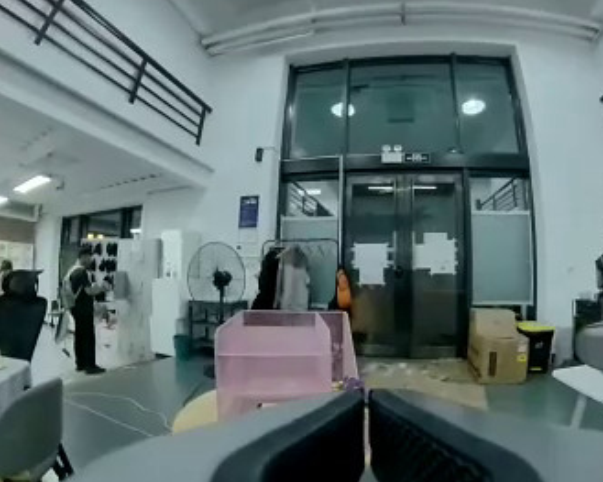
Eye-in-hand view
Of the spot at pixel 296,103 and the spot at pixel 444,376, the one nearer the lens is the spot at pixel 444,376.
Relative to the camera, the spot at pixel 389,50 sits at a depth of 3.57 m.
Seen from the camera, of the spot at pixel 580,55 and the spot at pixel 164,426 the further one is the spot at pixel 580,55.
